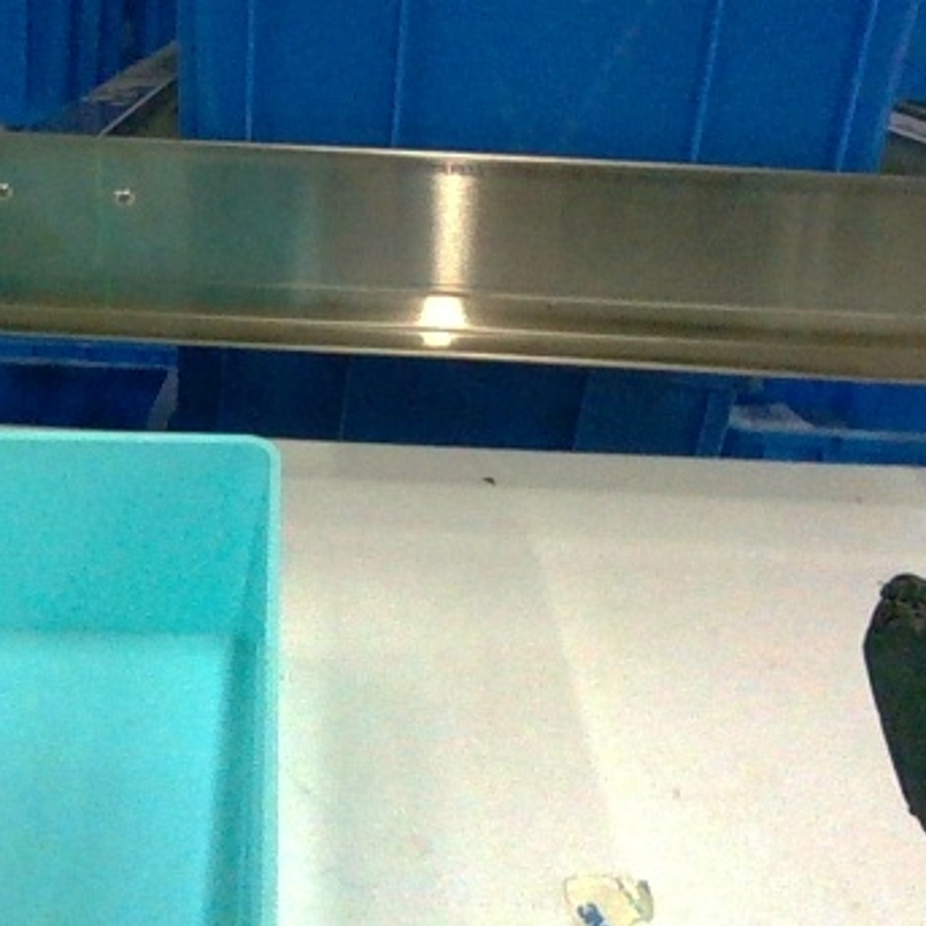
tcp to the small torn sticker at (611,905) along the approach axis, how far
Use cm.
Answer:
It's 14.6 cm.
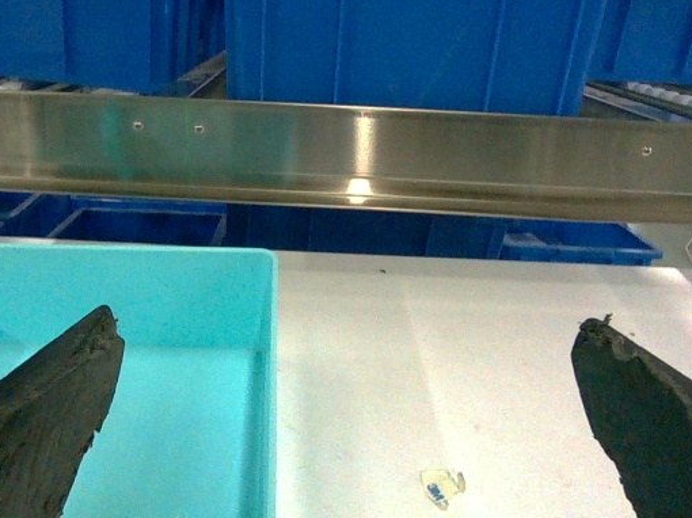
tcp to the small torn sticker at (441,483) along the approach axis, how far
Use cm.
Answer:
It's 14.6 cm.
